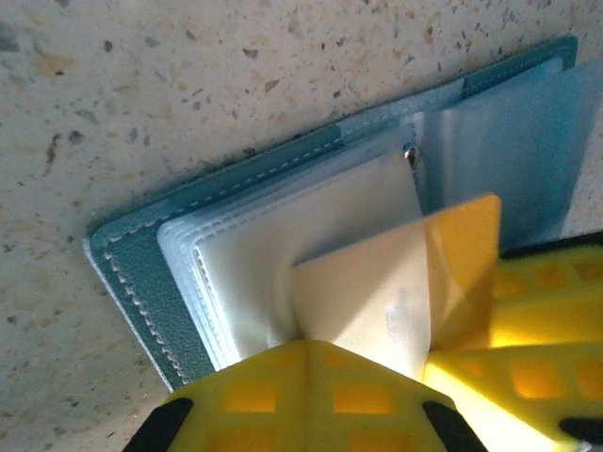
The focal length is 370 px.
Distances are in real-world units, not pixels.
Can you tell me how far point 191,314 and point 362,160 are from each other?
52mm

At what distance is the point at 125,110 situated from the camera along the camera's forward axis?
65mm

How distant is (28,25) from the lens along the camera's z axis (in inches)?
2.15

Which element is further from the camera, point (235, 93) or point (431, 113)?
point (431, 113)

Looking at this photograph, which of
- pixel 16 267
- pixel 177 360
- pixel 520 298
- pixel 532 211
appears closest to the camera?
pixel 16 267

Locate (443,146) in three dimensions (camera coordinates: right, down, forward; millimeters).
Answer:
(40, -22, 103)

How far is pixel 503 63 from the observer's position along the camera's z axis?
0.112 meters

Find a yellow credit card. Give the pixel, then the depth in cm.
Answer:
[466,245], 9.5 cm

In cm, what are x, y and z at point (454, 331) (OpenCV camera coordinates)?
(4.5, 3.1, 10.7)

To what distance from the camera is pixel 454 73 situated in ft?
0.345

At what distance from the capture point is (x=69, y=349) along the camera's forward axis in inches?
2.91

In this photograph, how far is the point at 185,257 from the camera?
0.236 ft

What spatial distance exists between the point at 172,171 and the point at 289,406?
1.93 inches

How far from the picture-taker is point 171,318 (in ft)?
0.263

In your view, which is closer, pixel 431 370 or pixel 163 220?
pixel 163 220

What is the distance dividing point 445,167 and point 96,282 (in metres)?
0.093

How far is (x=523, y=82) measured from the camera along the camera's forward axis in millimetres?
113

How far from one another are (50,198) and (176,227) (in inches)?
0.85
